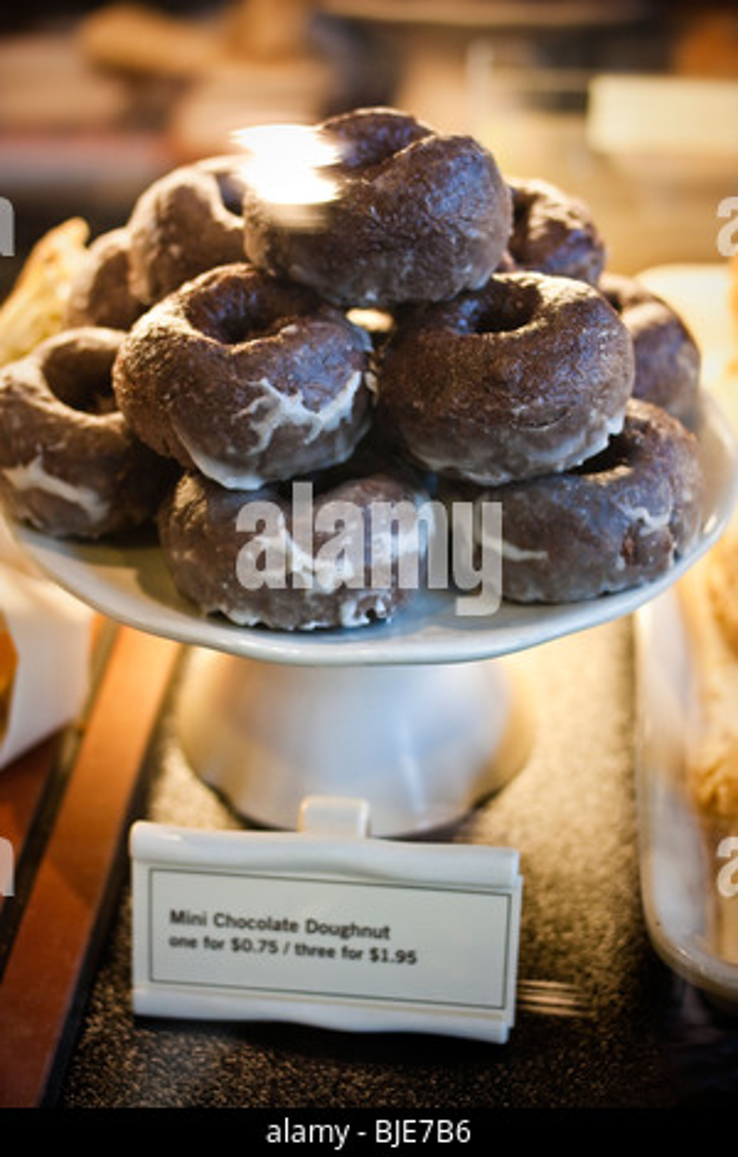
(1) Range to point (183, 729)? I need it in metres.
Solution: It's 0.617 m away.
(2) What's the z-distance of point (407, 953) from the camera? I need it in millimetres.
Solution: Maybe 501 mm.
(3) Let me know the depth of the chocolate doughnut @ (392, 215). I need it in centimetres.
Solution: Maybe 51.2 cm.
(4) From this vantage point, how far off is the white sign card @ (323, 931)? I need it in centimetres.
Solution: The white sign card @ (323, 931) sits about 50.1 cm away.
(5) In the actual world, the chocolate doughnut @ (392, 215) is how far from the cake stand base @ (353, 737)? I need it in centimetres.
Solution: Roughly 15.4 cm.
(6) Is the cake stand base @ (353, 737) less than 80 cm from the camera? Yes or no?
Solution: Yes
